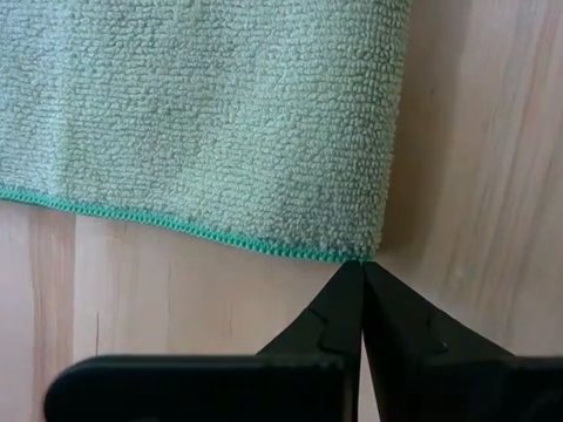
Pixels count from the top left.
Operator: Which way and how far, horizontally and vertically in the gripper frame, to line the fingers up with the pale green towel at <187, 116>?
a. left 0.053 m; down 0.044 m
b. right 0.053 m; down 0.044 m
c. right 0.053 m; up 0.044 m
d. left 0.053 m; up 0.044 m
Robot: d
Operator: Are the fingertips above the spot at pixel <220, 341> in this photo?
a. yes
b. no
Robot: a
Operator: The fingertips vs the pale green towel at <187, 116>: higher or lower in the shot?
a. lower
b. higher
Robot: a
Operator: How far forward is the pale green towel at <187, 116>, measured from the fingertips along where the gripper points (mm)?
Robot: 18 mm
